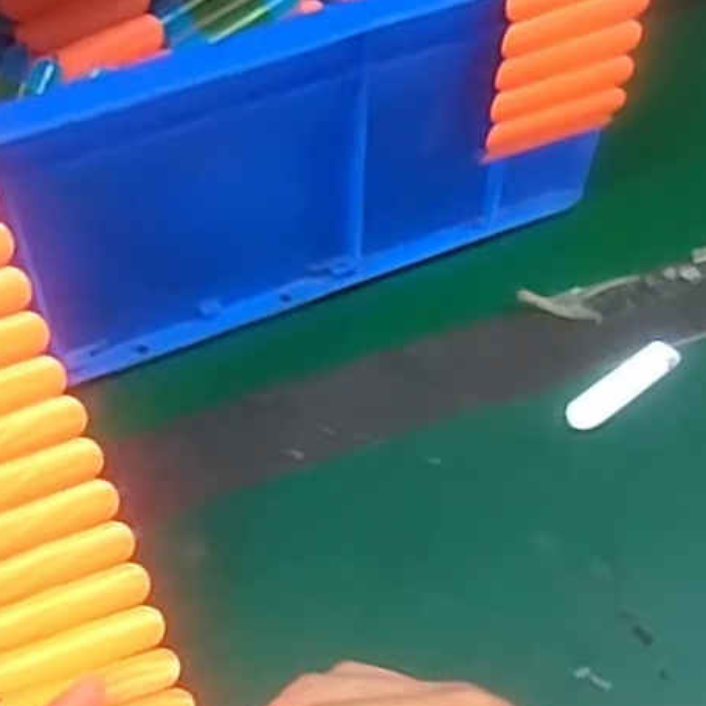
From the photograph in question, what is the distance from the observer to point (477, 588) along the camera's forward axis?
0.43 metres

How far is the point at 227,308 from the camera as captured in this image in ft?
1.63

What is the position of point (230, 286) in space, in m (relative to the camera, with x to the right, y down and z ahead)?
(-0.054, -0.029, 0.490)

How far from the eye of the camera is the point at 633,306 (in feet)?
1.67

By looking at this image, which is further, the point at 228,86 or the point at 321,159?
the point at 321,159

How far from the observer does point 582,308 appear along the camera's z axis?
500mm

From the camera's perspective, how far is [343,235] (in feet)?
1.62

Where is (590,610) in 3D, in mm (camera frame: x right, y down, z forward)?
(90, 98, 417)

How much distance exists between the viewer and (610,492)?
44.3 cm

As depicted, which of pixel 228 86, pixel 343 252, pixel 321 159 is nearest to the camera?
pixel 228 86

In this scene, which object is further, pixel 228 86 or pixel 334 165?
pixel 334 165

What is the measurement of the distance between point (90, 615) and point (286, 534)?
3.45 inches

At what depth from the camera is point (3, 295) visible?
370 mm

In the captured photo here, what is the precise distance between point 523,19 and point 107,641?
270 millimetres

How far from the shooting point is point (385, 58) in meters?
0.43

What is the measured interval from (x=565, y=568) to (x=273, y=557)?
0.11 m

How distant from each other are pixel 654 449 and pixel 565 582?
70 millimetres

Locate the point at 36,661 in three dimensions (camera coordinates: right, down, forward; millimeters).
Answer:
(-109, 106, 368)

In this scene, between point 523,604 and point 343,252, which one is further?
point 343,252

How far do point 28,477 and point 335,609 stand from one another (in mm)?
127

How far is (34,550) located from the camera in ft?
1.24

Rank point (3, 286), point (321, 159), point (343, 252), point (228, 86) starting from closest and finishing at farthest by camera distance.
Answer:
point (3, 286) → point (228, 86) → point (321, 159) → point (343, 252)

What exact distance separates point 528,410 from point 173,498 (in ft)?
0.51
